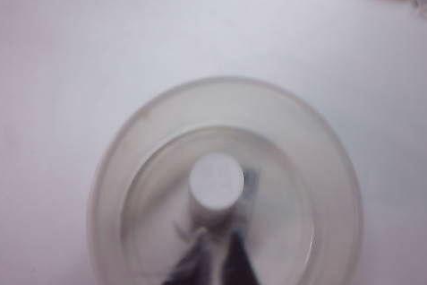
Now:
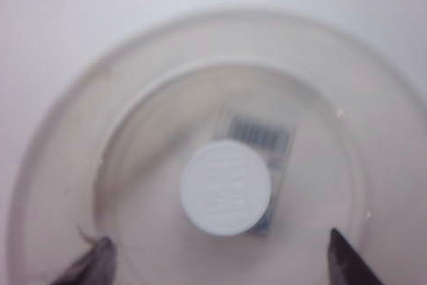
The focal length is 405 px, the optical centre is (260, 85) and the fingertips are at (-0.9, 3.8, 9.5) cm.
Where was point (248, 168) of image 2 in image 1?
[230, 169]
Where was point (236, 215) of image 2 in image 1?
[223, 196]
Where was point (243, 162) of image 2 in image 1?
[227, 166]
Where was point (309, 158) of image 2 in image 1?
[271, 191]
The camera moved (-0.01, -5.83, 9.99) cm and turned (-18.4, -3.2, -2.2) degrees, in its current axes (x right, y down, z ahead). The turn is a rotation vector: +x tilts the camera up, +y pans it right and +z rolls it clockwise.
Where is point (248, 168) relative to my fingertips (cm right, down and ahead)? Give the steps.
In image 1: (230, 169)
Lens distortion: small
With the camera's turn undone = (230, 169) rotated by (18.4, 3.2, 2.2) degrees = (252, 37)
Parallax in y = 37 - 168 = -131 px
Pixels from centre = 37 - 85 = -48 px
Depth = (focal length * move down - pixels from centre * move ahead) / parallax = (405 * (-5.83) - (-48) * 9.99) / (-131) = (-2361.15 - (-479.52)) / (-131) = -1881.63 / (-131) = 14.4 cm
Right of the camera = (x - centre x) * depth / focal length = (248 - 260) * 14.4 / 405 = -0.4 cm
Down from the camera = (y - centre y) * depth / focal length = (168 - 85) * 14.4 / 405 = 3.0 cm
From the fingertips = (right, down, depth) - fingertips = (-0.4, 3.0, 14.4) - (-0.9, 3.8, 9.5) = (0.5, -0.8, 4.9) cm
Would the fingertips close on that exact spot? no
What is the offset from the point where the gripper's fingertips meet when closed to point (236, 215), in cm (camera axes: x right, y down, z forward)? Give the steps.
In image 1: (223, 196)
Lens distortion: small
With the camera's turn undone = (223, 196) rotated by (18.4, 3.2, 2.2) degrees = (245, 62)
Parallax in y = 62 - 215 = -153 px
Pixels from centre = 62 - 85 = -23 px
Depth = (focal length * move down - pixels from centre * move ahead) / parallax = (405 * (-5.83) - (-23) * 9.99) / (-153) = (-2361.15 - (-229.77)) / (-153) = -2131.38 / (-153) = 13.9 cm
Right of the camera = (x - centre x) * depth / focal length = (236 - 260) * 13.9 / 405 = -0.8 cm
Down from the camera = (y - centre y) * depth / focal length = (215 - 85) * 13.9 / 405 = 4.5 cm
From the fingertips = (right, down, depth) - fingertips = (-0.8, 4.5, 13.9) - (-0.9, 3.8, 9.5) = (0.1, 0.7, 4.4) cm
Would the fingertips close on that exact spot? no
